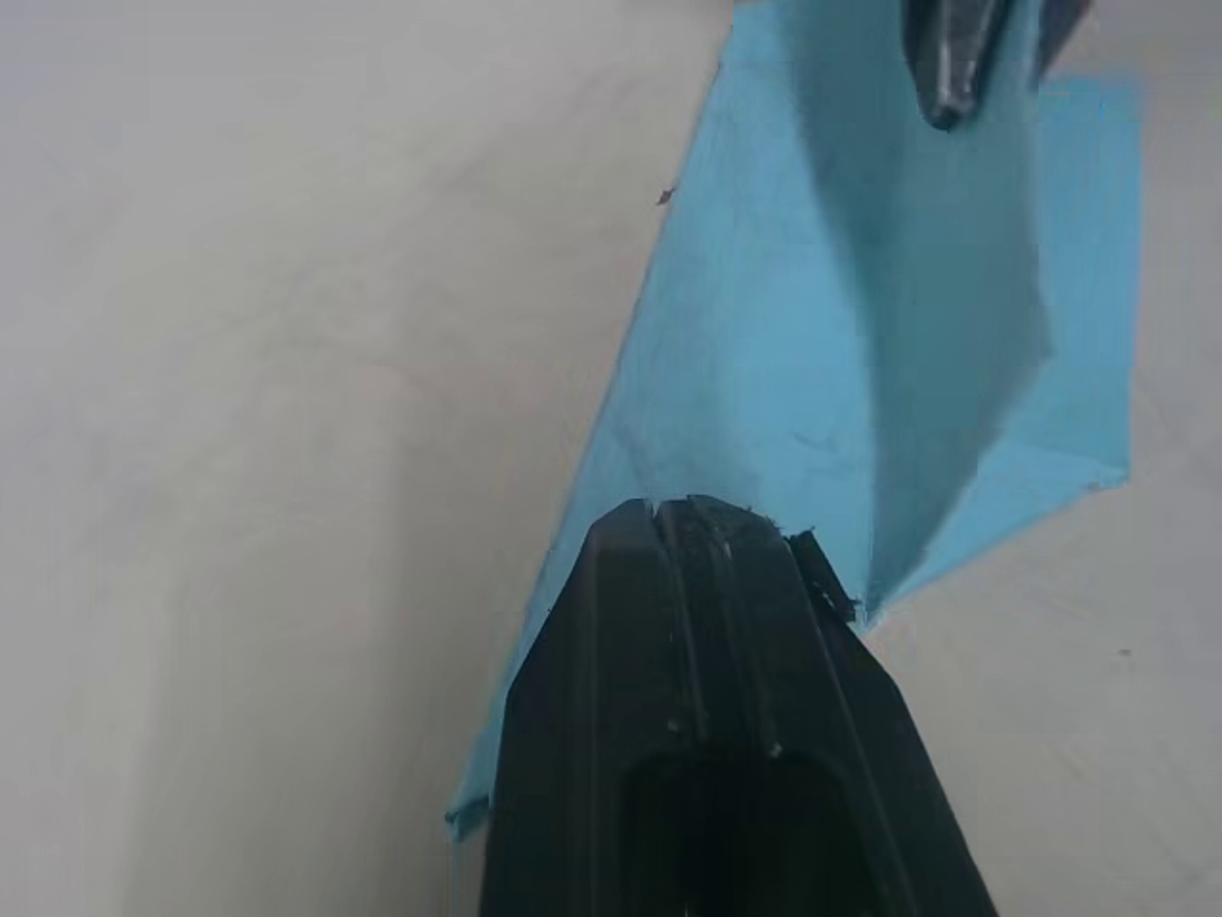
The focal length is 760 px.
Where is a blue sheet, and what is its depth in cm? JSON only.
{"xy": [875, 354], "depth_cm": 11.0}
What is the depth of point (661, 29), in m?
0.15
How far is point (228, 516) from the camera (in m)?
0.12
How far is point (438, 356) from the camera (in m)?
0.12
